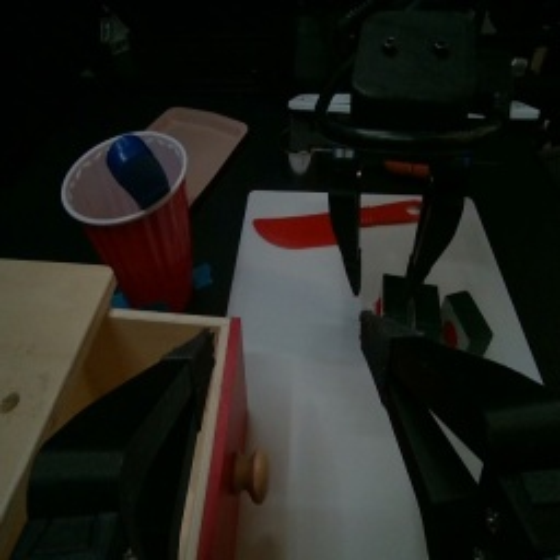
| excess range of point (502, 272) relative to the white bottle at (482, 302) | white bottle not visible |
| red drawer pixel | (228, 429) |
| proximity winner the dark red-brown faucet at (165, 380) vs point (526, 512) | dark red-brown faucet not found |
